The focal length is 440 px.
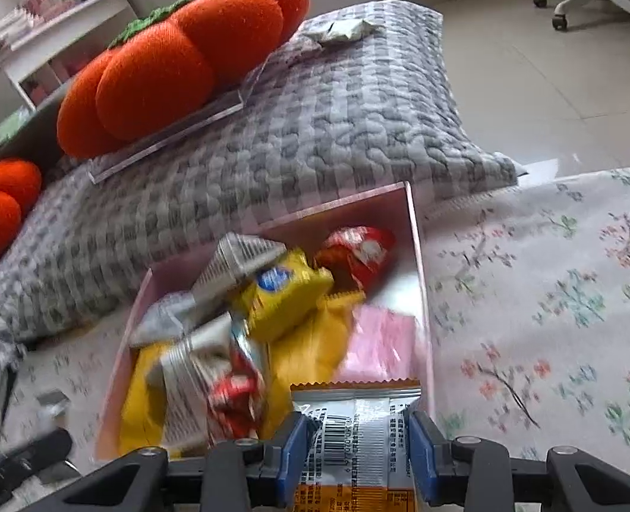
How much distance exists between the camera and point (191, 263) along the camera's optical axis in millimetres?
387

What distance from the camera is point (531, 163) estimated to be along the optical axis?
0.842 metres

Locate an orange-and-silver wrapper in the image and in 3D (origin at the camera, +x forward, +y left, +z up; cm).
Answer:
(355, 470), at (11.6, -1.1, -6.1)

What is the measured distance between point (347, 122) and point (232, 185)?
11.6cm

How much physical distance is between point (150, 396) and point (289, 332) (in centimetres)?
11.3

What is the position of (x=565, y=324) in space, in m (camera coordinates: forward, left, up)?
(0.240, -0.155, -0.039)

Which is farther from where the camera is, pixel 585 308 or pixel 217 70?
pixel 217 70

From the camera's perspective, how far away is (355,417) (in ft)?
0.421

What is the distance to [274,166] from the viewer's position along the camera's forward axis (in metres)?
0.381

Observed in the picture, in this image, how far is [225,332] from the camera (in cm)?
29.8

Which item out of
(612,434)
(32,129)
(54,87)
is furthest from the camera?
(54,87)

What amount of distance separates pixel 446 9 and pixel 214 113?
1734 mm

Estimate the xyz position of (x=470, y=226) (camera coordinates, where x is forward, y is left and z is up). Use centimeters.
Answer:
(32.8, -11.9, 2.5)

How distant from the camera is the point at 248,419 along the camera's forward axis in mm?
232

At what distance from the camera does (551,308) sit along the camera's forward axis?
0.252m

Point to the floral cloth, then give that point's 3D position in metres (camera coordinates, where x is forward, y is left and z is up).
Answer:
(628, 345), at (0.212, -0.187, -0.047)

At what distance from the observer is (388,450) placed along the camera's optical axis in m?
0.119

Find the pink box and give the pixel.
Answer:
(417,250)

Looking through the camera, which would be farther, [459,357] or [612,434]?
[459,357]

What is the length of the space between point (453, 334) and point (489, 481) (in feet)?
0.682
